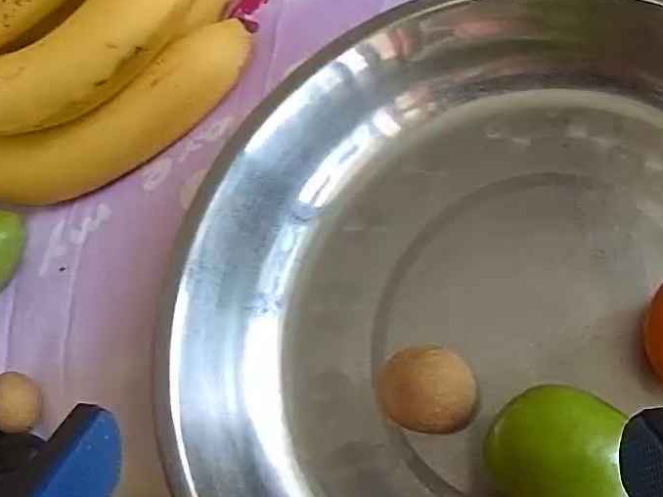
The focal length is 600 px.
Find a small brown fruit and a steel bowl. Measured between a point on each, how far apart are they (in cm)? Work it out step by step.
Small brown fruit: at (428, 392), depth ≈ 15.9 cm
Steel bowl: at (488, 176), depth ≈ 20.2 cm
Gap across the image ≈ 6.8 cm
Depth gap = 20.2 − 15.9 = 4.3 cm
Straight-line distance = √(gap across the image² + depth gap²) = √(6.8² + 4.3²) = 8.0 cm
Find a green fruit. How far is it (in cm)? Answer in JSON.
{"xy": [552, 446], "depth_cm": 13.6}
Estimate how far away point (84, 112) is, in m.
0.23
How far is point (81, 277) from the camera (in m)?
0.23
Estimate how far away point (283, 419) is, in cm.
18.5
